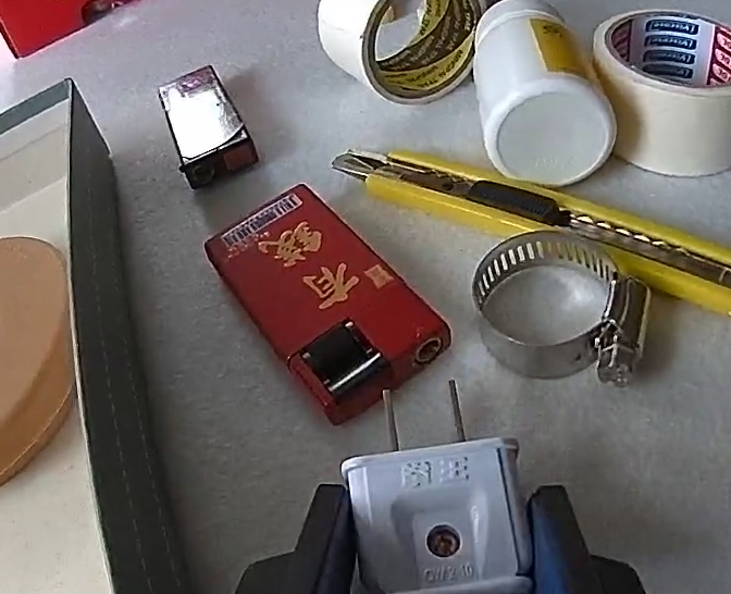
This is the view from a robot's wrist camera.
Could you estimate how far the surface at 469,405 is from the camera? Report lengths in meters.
0.142 m or so.
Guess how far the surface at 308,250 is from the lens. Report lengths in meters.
0.167 m from the camera.
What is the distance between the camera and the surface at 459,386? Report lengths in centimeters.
Roughly 14.5 cm.
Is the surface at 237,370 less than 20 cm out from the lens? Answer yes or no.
yes
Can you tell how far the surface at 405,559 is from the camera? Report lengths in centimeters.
I'd estimate 10.6 cm.
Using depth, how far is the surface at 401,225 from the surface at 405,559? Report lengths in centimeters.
It's about 9.7 cm.
